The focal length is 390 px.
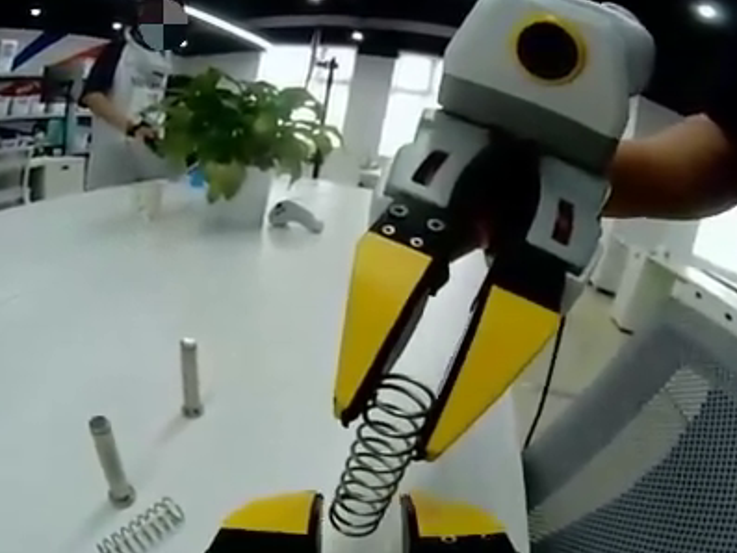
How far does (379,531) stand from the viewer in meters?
0.184

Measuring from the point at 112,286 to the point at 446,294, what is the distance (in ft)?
1.535

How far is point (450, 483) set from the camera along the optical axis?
0.228 metres

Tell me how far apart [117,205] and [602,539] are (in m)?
1.092

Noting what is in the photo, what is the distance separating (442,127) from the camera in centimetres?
14.6

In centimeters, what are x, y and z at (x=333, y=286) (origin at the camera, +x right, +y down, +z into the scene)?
(-4.9, 1.4, 54.1)

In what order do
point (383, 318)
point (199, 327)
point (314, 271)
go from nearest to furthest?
point (383, 318) → point (199, 327) → point (314, 271)

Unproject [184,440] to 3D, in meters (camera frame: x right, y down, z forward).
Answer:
(-0.121, 0.105, 0.221)

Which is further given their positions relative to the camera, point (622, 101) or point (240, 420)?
point (240, 420)

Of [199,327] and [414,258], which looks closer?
[414,258]

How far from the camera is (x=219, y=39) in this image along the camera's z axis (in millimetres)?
4566

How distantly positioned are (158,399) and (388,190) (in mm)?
238

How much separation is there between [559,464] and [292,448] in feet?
0.655

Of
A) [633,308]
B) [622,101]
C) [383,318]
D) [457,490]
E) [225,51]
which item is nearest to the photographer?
[383,318]

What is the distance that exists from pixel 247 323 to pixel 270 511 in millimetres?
328

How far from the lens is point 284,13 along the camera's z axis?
4277mm

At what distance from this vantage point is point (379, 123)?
196.69 inches

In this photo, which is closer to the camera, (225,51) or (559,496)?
(559,496)

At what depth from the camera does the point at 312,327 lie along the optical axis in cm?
41.2

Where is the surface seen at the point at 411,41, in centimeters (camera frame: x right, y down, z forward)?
(55.5, -319.5, 462.3)

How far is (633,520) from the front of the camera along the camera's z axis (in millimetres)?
164

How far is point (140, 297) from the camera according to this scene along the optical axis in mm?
402

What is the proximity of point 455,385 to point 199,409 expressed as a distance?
23.0 cm
